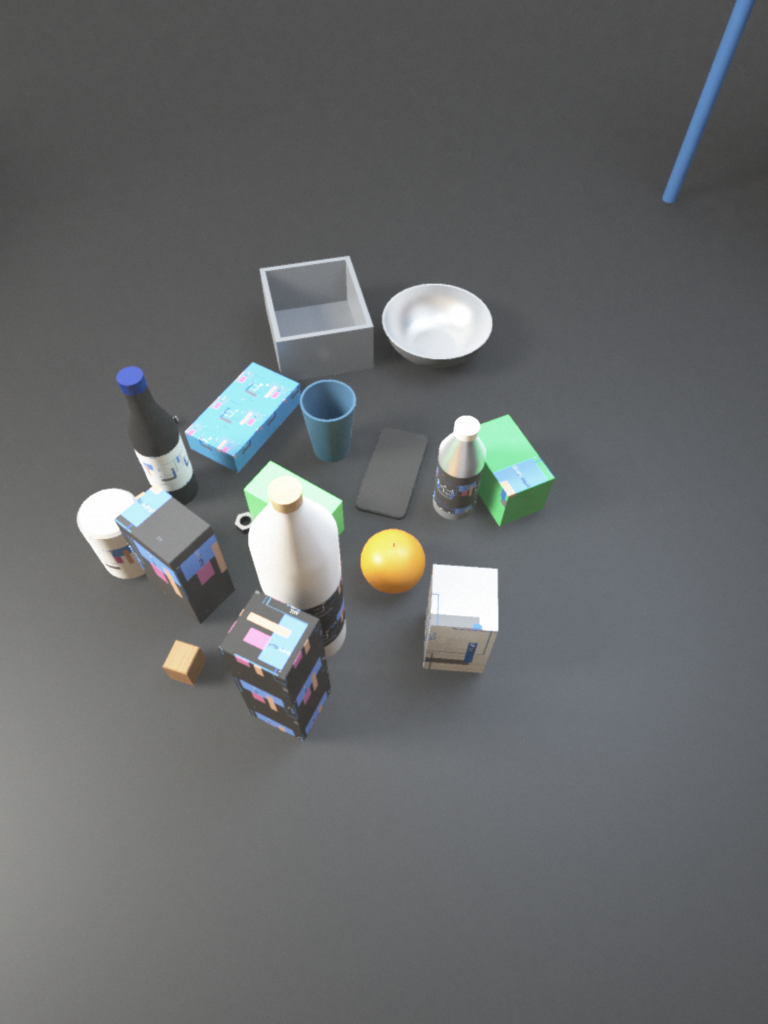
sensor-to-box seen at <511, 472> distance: 91.9 centimetres.
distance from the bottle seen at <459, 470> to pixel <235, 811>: 47.6 centimetres.
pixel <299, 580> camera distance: 66.5 centimetres.
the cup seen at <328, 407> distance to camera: 100.3 centimetres.
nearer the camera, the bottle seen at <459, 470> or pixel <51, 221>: The bottle seen at <459, 470>.
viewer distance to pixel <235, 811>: 75.5 centimetres.
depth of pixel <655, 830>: 75.0 centimetres.
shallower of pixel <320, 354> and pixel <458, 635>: Pixel <458, 635>.
